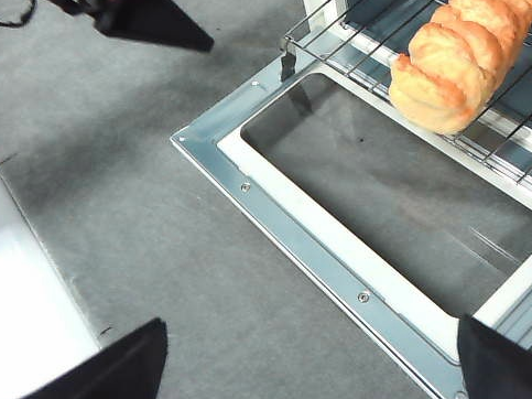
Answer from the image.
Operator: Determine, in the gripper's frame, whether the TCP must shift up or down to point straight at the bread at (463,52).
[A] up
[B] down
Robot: [A] up
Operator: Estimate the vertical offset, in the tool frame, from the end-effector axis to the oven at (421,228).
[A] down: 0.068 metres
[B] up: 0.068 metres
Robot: [A] down: 0.068 metres
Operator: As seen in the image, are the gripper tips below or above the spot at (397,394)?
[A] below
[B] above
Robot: [B] above
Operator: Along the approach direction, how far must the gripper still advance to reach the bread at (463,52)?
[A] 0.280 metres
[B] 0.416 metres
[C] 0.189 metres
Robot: [C] 0.189 metres
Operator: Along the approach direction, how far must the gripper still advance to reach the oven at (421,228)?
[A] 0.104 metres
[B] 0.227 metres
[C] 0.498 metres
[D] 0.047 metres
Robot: [B] 0.227 metres
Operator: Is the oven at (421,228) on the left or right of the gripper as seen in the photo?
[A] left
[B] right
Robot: [B] right
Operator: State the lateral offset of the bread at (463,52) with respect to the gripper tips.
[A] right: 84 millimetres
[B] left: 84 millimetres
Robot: [A] right: 84 millimetres
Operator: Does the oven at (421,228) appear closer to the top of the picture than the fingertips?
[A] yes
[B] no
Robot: [A] yes
